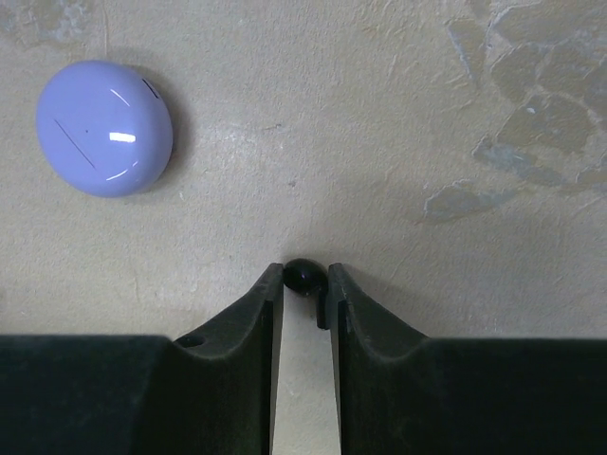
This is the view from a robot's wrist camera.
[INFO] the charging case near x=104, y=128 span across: 4.8 centimeters
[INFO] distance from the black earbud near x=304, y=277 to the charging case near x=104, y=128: 9.1 centimeters
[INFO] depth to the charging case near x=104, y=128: 12.9 centimeters
